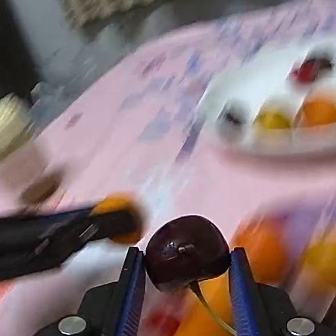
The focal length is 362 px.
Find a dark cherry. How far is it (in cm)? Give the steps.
Position in the image: (186, 253)
Edges: (164, 224), (202, 281)
Span in the image = √((202 − 164)² + (281 − 224)²) = 69 px
Actual span ≈ 2.6 cm
Distance from the camera = focal length × actual span ÷ span in the image = 362 × 2.6 ÷ 69 = 13.6 cm
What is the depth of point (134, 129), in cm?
49.1
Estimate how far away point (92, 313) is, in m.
0.085
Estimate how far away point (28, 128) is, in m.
0.407
